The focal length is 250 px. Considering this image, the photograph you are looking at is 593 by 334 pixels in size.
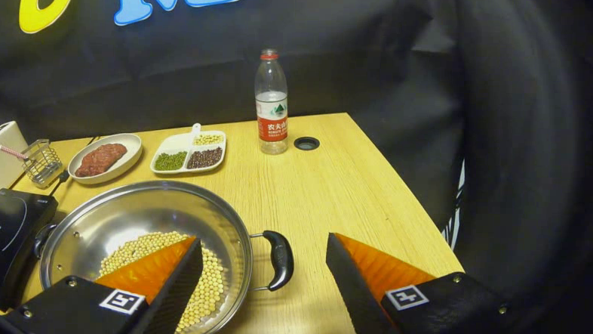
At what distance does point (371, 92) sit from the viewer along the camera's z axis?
618mm

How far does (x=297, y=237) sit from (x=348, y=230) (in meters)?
0.07

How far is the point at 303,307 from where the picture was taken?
8.71 inches

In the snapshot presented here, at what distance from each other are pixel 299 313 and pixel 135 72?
68.6 cm

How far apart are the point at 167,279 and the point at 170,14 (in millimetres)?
630

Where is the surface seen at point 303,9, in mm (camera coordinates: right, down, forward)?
(33, -423, 466)

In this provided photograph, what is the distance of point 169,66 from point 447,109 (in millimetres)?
761

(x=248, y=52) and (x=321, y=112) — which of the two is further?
(x=321, y=112)

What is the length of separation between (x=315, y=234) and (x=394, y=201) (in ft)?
0.46

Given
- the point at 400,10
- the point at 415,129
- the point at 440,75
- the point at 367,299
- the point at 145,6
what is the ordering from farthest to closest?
the point at 415,129, the point at 440,75, the point at 400,10, the point at 145,6, the point at 367,299

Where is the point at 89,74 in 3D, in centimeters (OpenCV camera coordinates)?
(-58.5, -28.6, 45.1)

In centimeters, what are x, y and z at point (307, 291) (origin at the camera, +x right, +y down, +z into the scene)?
(1.7, 15.8, 24.0)

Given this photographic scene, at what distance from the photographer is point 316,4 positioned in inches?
18.15

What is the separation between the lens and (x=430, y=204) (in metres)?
0.67

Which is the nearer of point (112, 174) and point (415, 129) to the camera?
point (112, 174)

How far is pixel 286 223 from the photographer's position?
33.5 cm

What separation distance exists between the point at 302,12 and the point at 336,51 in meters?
0.14

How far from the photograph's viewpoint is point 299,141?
53.1cm

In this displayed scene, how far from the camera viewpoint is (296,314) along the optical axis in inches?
8.41

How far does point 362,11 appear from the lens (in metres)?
0.48

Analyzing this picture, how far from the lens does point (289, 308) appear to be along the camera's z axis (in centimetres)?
22.1

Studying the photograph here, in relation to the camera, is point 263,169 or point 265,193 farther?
point 263,169

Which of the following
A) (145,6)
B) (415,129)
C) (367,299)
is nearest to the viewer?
(367,299)
